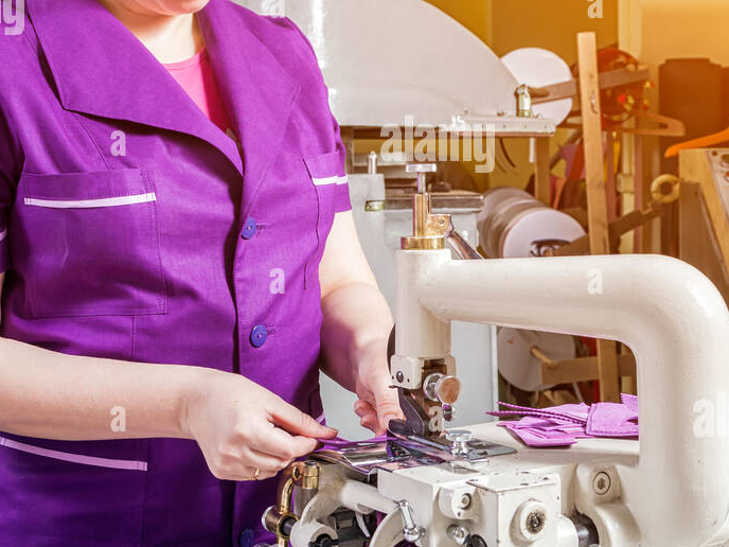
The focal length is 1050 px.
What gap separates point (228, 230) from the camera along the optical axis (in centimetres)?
107

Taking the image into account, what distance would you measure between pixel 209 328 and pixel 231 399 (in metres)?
0.20

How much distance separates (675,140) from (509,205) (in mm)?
632

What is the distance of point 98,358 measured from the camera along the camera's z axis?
991 millimetres

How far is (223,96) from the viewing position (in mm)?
1136

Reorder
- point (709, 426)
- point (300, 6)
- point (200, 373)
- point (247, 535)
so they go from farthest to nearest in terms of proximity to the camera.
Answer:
point (300, 6), point (247, 535), point (200, 373), point (709, 426)

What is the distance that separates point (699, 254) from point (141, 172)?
1.78 metres

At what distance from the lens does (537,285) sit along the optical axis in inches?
30.7

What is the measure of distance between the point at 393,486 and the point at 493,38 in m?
7.03

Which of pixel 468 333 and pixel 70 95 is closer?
pixel 70 95

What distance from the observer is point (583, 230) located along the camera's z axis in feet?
11.4

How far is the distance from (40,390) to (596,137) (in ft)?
7.83

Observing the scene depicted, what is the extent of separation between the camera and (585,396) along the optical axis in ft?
12.4

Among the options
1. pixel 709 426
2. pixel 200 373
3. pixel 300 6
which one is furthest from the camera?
pixel 300 6

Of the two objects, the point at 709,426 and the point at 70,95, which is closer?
the point at 709,426

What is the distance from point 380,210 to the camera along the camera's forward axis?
91.4 inches

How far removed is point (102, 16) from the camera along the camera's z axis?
3.48 ft

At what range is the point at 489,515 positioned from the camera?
74 cm

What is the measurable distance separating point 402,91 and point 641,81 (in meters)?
1.33

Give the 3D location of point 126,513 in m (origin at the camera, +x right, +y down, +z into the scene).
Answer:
(-0.23, 0.23, 1.06)

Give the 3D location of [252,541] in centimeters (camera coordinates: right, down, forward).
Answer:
(-11, 27, 111)

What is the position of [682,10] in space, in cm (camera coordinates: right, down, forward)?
(111, -92, 355)

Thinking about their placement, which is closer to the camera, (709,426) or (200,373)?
(709,426)
